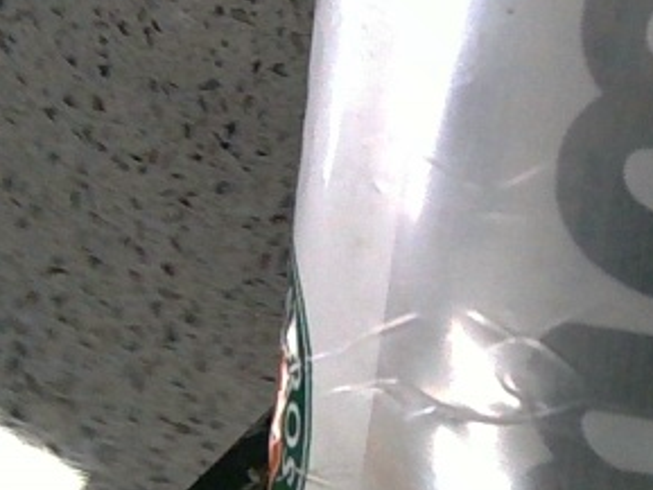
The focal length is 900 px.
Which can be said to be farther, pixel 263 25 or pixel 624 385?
pixel 263 25

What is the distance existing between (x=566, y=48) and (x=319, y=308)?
1.03 inches

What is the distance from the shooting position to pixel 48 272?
15.0 centimetres

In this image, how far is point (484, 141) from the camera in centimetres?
6.2

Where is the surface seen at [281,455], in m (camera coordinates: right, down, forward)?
(-0.003, 0.017, 0.073)

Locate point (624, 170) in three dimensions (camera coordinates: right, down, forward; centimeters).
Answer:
(2.0, -0.5, 5.9)

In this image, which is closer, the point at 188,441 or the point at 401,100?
the point at 401,100

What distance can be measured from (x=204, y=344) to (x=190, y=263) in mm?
13

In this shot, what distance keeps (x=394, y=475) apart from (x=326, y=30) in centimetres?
3.4

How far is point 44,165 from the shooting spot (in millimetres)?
149

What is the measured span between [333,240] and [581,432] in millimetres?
23

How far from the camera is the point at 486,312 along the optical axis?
0.062m

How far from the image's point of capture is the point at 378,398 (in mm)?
66

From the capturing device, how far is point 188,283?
0.469 ft

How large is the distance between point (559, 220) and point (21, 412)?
115 mm

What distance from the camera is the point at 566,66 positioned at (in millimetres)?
59

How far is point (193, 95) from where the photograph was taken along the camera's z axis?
142 mm

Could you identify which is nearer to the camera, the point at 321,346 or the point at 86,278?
the point at 321,346

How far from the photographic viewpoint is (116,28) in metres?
0.146

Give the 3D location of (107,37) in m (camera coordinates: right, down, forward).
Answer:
(-0.034, -0.033, 0.146)
